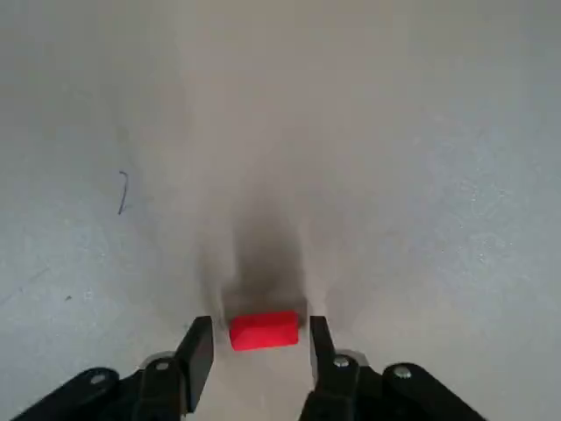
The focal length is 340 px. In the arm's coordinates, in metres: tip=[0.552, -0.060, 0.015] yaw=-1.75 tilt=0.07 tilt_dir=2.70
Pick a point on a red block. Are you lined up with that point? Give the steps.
Red block: at (267, 329)
Where the gripper would land: (263, 328)
Error right in the image: about 0.002 m
Error up in the image: about 0.000 m
Image right, in the arm's axes = (cos(yaw), sin(yaw)) = (cos(-1.75), sin(-1.75)) = (-0.178, -0.984)
Image up, in the arm's axes = (-sin(yaw), cos(yaw)) = (0.984, -0.178)
Move = error right * image right + error up * image up = 0.002 * (-0.178, -0.984) + 0.000 * (0.984, -0.178) = (0.000, -0.002) m
Goal = tip + move = (0.552, -0.060) + (0.000, -0.002) = (0.552, -0.062) m
Distance to move = sqrt(0.000^2 + (-0.002)^2) = 0.002 m
Lined up (within 0.02 m)? 0.002 < 0.02, so yes
